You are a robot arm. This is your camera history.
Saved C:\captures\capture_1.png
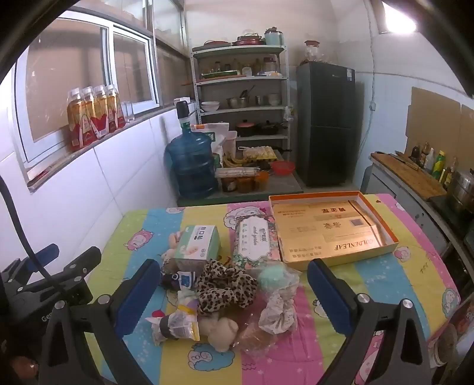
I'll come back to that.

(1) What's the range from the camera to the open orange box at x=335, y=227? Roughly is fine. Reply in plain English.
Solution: The camera sees the open orange box at x=335, y=227 at a depth of 40 cm.
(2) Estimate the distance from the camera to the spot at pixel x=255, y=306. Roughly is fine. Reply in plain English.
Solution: The spot at pixel x=255, y=306 is at a depth of 25 cm.
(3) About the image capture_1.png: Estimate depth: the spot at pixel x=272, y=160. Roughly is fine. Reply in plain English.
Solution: The image puts the spot at pixel x=272, y=160 at a depth of 149 cm.
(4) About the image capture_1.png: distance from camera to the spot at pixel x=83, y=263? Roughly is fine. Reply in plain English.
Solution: From the lens, the spot at pixel x=83, y=263 is about 12 cm away.
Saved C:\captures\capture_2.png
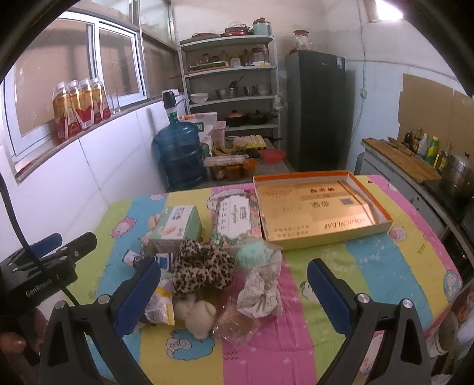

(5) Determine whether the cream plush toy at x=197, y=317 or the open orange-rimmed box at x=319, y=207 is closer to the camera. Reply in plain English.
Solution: In the comparison between the cream plush toy at x=197, y=317 and the open orange-rimmed box at x=319, y=207, the closer to the camera is the cream plush toy.
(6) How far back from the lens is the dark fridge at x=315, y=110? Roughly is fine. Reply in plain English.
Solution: The camera's distance to the dark fridge at x=315, y=110 comes out to 160 cm.
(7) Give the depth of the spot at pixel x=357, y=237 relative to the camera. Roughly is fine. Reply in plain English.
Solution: Relative to the camera, the spot at pixel x=357, y=237 sits at a depth of 31 cm.
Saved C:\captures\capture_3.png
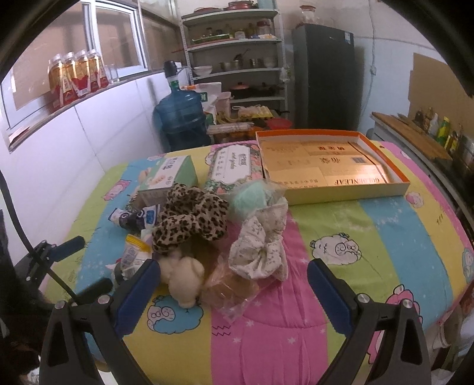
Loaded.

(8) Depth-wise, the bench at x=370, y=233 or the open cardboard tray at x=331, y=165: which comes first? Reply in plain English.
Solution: Of the bench at x=370, y=233 and the open cardboard tray at x=331, y=165, the camera is closer to the bench.
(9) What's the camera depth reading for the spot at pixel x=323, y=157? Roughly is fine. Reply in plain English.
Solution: Along the camera's viewing axis, the spot at pixel x=323, y=157 is 35 cm out.
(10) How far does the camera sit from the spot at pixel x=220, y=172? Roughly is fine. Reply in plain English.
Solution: The z-distance from the camera to the spot at pixel x=220, y=172 is 26 cm.
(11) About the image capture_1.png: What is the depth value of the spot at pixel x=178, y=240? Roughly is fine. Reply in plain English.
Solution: The spot at pixel x=178, y=240 appears at a camera distance of 36 cm.
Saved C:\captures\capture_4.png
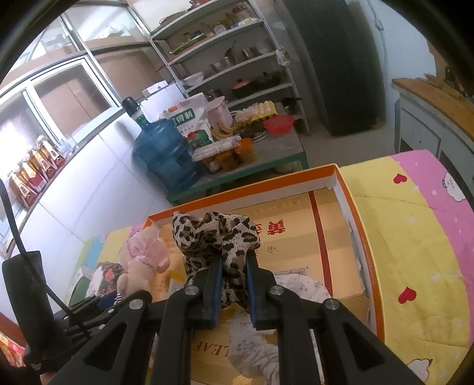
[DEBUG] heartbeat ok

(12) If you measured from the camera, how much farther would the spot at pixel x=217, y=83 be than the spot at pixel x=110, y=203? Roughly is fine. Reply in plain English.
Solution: The distance from the camera to the spot at pixel x=217, y=83 minus the distance to the spot at pixel x=110, y=203 comes out to 94 cm.
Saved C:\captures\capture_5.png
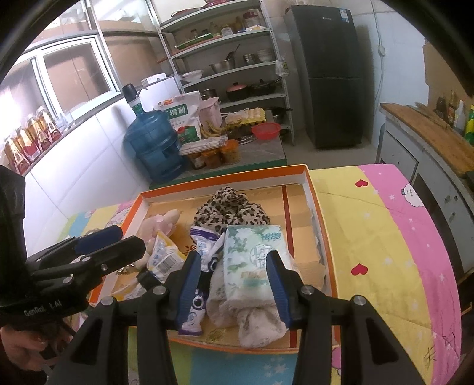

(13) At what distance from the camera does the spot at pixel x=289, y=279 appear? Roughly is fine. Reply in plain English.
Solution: The distance from the camera to the spot at pixel x=289, y=279 is 9 cm.
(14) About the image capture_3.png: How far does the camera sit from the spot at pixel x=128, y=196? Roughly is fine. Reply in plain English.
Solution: The distance from the camera to the spot at pixel x=128, y=196 is 36 cm.
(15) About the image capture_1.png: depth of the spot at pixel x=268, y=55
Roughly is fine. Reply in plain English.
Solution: The camera is separated from the spot at pixel x=268, y=55 by 161 cm.
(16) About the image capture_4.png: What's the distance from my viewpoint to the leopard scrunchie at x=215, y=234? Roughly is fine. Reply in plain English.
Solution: The camera sees the leopard scrunchie at x=215, y=234 at a depth of 11 cm.
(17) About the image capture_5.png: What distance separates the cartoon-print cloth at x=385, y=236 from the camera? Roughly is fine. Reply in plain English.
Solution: Looking through the camera, the cartoon-print cloth at x=385, y=236 is about 16 cm away.
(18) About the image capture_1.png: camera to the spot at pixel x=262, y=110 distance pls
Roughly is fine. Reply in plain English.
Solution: Relative to the camera, the spot at pixel x=262, y=110 sits at a depth of 201 cm.
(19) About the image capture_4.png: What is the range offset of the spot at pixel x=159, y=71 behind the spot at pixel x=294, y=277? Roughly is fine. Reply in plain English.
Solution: With the spot at pixel x=294, y=277 set to zero depth, the spot at pixel x=159, y=71 sits at 120 cm.
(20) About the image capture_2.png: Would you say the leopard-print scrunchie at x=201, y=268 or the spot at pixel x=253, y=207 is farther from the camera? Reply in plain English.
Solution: Of the leopard-print scrunchie at x=201, y=268 and the spot at pixel x=253, y=207, the one sitting further away is the spot at pixel x=253, y=207.
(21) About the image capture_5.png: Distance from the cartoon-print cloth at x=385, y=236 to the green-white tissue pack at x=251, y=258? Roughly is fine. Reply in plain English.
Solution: In the real scene, the green-white tissue pack at x=251, y=258 and the cartoon-print cloth at x=385, y=236 are separated by 17 cm, point to point.
